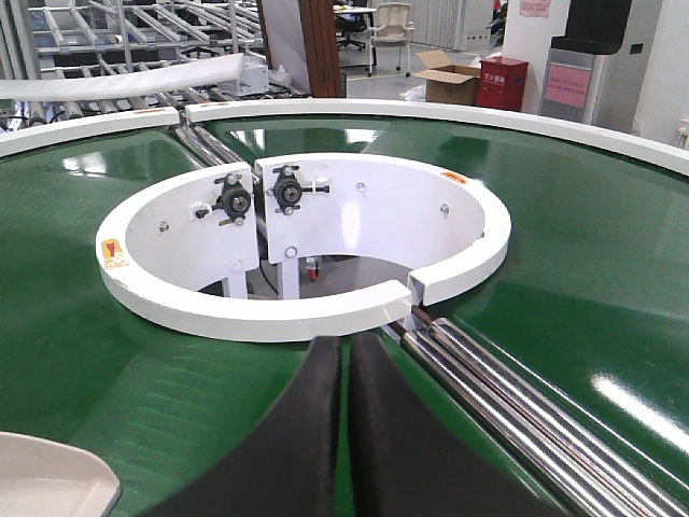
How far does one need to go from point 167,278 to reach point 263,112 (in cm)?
77.6

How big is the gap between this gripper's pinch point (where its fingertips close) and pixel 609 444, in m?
0.47

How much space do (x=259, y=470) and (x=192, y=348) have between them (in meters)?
0.56

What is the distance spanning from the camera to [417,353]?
60.9 centimetres

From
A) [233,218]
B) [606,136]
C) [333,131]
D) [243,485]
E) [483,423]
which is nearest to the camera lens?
[243,485]

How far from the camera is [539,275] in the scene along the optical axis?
76.0 centimetres

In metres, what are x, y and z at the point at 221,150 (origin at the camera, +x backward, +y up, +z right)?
(-1.275, 0.221, -0.292)

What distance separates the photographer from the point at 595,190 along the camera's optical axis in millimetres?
1052

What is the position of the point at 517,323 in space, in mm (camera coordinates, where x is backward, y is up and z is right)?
(-658, -99, 213)

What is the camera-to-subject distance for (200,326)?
61.1 centimetres

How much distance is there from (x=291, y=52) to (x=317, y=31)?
0.653ft

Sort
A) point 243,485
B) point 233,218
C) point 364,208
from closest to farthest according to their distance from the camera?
point 243,485 < point 233,218 < point 364,208

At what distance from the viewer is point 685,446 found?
19.20 inches

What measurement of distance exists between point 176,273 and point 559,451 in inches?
26.96

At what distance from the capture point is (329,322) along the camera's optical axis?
603mm

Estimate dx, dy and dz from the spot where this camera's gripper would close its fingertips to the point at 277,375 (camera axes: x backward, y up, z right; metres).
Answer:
(-0.444, -0.110, -0.070)

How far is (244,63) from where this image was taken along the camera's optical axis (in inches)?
76.85

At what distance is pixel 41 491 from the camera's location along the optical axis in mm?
439

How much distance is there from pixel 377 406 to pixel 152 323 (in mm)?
610

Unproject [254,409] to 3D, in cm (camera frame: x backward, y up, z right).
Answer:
(-52.2, -16.3, -8.7)

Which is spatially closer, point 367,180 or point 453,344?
point 453,344

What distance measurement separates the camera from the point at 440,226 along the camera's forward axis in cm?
101.7

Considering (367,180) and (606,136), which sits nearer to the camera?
(367,180)

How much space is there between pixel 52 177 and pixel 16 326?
551 mm

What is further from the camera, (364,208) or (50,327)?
(364,208)

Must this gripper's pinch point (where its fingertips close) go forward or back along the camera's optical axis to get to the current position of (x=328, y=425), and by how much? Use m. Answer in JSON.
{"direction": "back", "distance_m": 0.040}

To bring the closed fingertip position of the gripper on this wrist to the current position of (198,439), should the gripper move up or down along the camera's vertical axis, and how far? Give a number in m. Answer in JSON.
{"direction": "down", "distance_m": 0.150}
